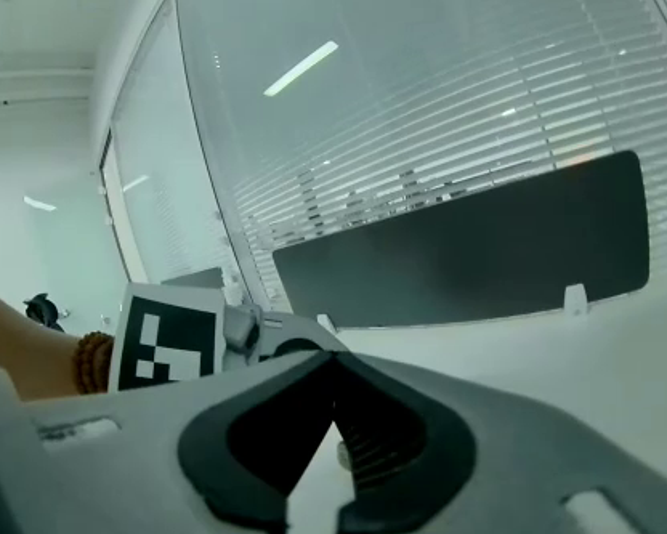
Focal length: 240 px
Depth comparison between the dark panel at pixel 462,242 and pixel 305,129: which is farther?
pixel 305,129
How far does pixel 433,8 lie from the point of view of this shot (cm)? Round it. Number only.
27
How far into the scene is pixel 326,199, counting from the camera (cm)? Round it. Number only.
54
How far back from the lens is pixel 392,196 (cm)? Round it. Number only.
46
